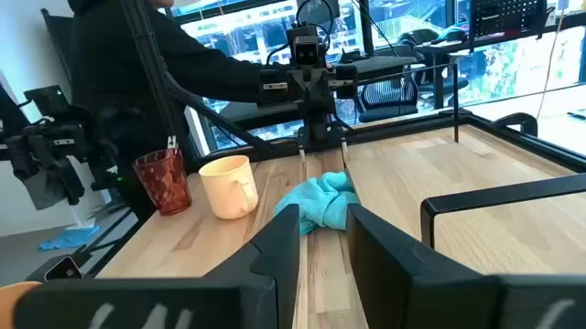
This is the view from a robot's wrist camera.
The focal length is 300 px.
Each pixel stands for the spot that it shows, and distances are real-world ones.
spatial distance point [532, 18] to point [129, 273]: 2714 mm
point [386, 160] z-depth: 513 mm
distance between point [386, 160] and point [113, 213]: 3173 mm
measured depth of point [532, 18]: 2020 mm
